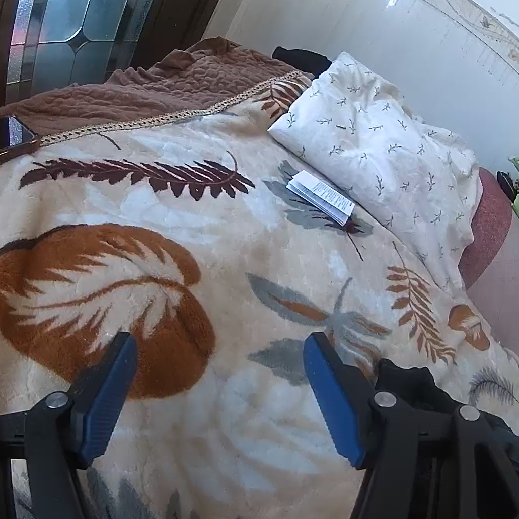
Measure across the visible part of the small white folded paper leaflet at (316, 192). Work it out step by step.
Physical size ≈ 8.6 cm
Opposite edges: (292, 175), (351, 217)
Apparent size = √((351 - 292)² + (217 - 175)²) = 72 px
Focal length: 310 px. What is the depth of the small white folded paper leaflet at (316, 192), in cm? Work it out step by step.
Depth = focal length × physical size / apparent size = 310 × 8.6 / 72 = 37.0 cm
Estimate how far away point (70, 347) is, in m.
0.132
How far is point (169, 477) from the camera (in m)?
0.108
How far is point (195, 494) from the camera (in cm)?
11.1
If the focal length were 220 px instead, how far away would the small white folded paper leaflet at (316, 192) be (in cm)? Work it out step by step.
Depth = focal length × physical size / apparent size = 220 × 8.6 / 72 = 26.3 cm
